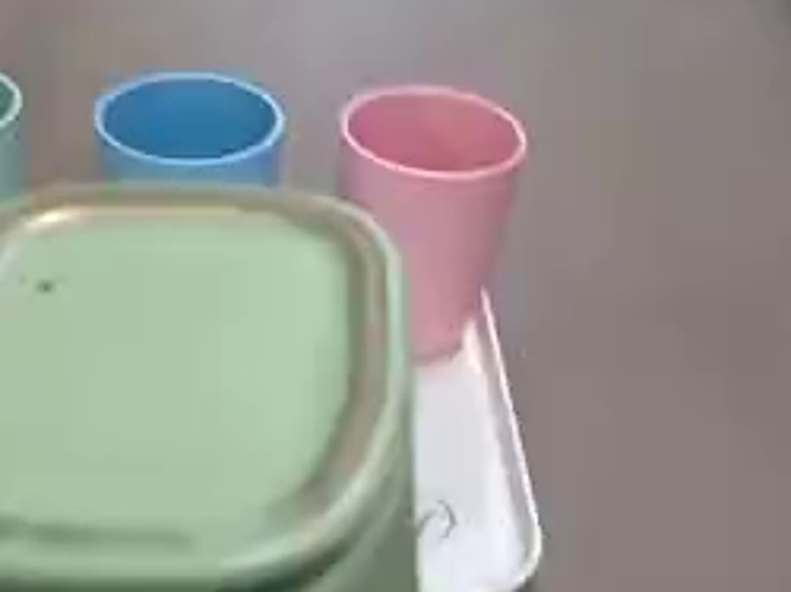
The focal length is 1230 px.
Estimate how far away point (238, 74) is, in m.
0.786
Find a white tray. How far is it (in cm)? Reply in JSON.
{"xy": [479, 520], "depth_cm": 47.9}
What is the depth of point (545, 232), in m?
0.653
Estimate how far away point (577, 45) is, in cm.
84.3
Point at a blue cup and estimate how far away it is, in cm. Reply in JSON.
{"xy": [213, 131], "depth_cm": 54.8}
